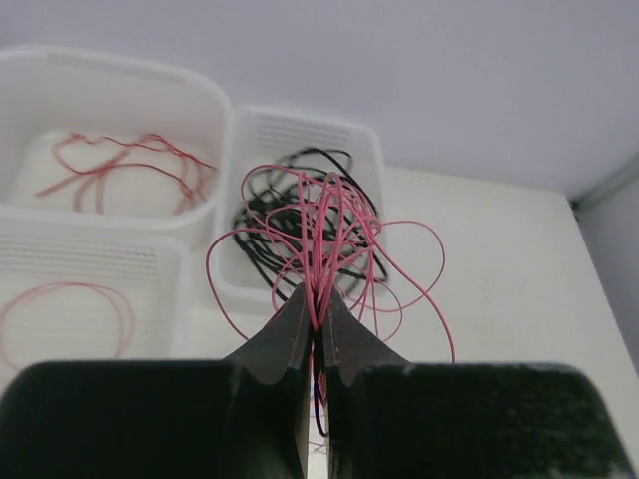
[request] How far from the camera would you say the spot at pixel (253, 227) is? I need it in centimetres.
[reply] Around 62.9 cm
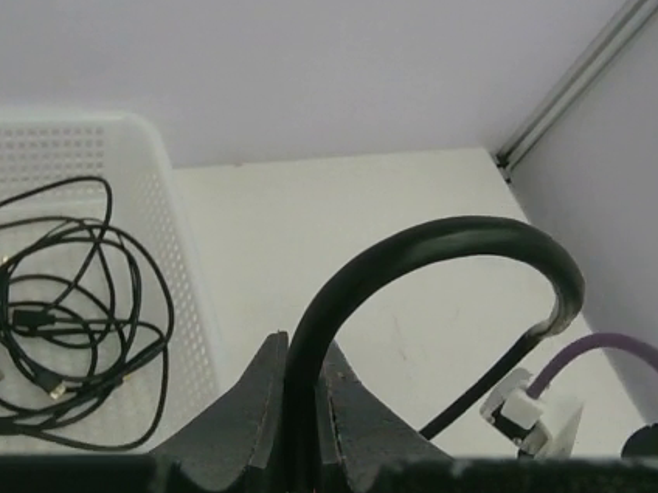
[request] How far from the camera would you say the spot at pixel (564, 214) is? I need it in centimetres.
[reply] Around 91.5 cm
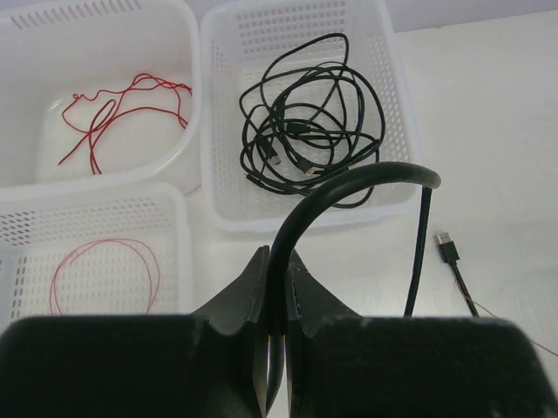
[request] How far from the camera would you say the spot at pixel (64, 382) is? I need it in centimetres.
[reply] Around 3.0 cm
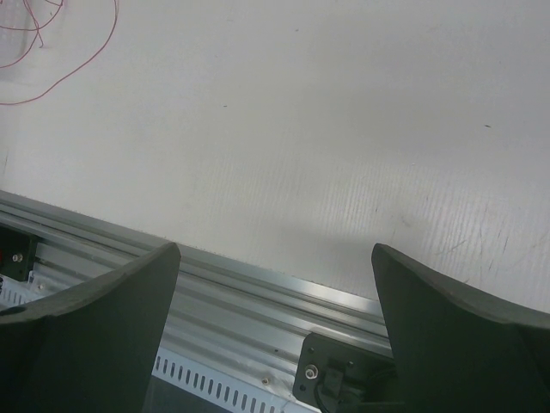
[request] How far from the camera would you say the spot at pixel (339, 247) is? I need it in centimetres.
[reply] Around 33.8 cm
